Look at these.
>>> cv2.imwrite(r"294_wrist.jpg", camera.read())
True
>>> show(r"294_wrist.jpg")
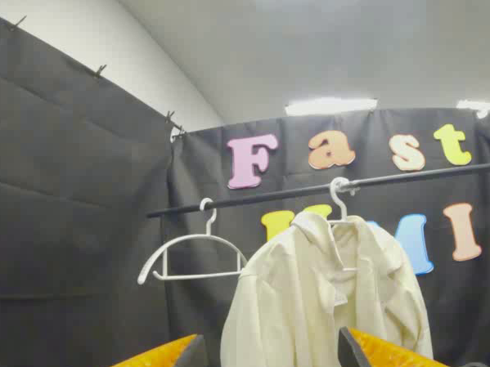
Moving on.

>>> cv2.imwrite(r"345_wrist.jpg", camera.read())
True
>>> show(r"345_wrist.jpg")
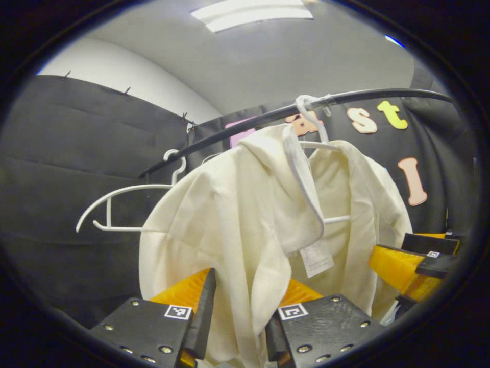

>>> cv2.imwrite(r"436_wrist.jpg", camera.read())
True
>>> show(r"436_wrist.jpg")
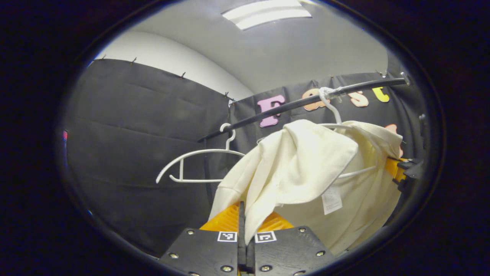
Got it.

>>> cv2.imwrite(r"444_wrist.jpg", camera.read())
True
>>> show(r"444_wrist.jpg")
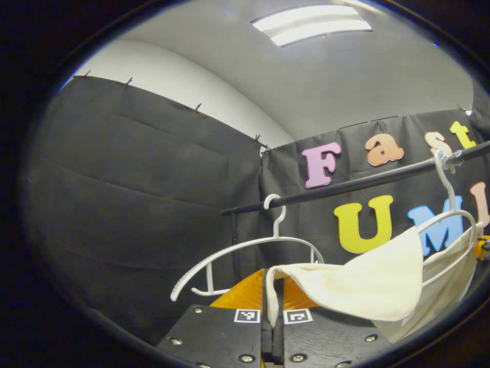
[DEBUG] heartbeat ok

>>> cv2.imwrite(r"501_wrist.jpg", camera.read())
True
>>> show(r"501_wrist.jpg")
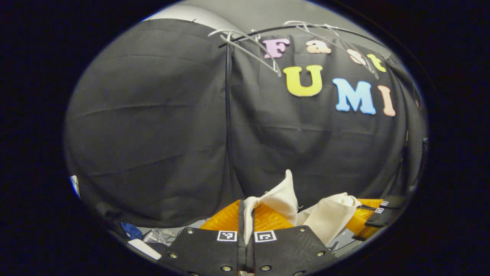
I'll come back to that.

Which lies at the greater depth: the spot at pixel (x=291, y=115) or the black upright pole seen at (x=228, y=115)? the black upright pole seen at (x=228, y=115)
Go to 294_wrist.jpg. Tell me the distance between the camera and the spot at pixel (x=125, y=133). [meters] 1.23 meters
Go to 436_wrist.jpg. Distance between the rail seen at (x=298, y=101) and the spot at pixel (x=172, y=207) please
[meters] 0.98 meters
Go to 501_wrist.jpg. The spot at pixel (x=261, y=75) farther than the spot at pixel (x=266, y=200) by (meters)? 0.79 meters
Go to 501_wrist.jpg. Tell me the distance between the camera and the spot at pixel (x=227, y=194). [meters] 1.09 meters
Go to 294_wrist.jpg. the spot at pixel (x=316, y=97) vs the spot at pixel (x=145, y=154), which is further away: the spot at pixel (x=316, y=97)
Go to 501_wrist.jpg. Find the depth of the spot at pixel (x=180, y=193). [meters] 0.74 meters
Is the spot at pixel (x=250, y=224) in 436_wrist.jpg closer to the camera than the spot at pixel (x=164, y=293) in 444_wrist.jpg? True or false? true
